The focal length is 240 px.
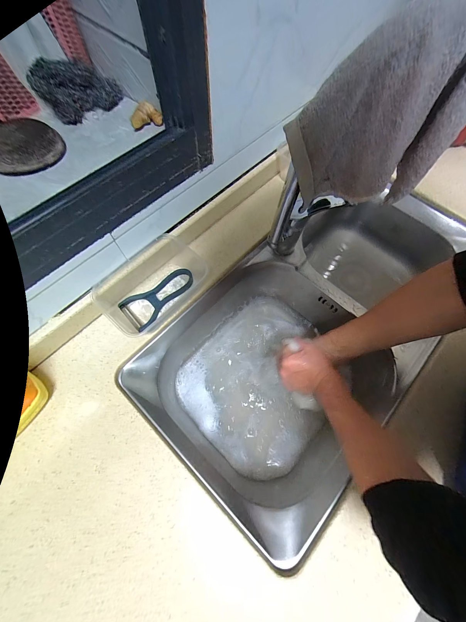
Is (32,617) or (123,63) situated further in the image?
(123,63)

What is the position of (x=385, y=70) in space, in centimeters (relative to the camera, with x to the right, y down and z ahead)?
(13.5, -21.2, 21.6)

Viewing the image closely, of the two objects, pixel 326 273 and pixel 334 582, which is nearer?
pixel 334 582

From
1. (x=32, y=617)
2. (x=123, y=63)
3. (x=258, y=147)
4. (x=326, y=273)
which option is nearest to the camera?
(x=32, y=617)

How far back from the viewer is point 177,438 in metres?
0.384

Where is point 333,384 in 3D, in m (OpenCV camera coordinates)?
(0.159, 0.117, 0.388)

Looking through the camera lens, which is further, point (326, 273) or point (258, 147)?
point (326, 273)

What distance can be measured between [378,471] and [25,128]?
0.673 metres

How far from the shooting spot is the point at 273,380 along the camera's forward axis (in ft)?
1.599

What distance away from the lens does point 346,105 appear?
0.232 m

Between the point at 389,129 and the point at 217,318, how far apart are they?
425 mm

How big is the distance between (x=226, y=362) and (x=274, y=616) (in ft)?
1.224

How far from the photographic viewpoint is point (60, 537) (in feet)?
1.032

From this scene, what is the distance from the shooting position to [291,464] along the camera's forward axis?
0.492m

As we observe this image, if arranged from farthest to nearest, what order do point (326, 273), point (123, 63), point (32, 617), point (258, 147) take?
point (326, 273) > point (258, 147) > point (123, 63) > point (32, 617)

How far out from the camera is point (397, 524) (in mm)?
229

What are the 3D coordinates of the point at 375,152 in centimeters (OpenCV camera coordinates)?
(15.9, -17.7, 27.4)

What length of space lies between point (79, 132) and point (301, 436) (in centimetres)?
68.6

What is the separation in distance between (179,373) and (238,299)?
21.7cm

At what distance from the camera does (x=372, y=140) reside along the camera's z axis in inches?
10.47

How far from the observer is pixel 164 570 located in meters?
0.306

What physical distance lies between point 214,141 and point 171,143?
0.271 ft

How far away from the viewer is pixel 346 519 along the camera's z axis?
0.327 meters
